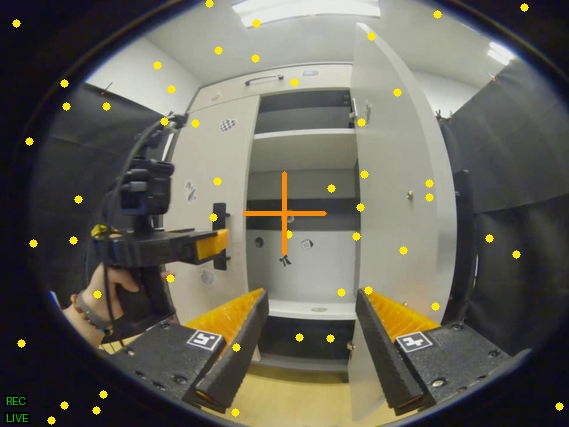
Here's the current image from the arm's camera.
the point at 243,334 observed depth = 0.08 m.
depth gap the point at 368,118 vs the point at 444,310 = 0.18 m.
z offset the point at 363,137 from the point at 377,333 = 0.23 m.
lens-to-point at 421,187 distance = 0.10 m.
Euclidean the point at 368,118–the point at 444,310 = 0.31 m.
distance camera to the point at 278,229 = 0.72 m.
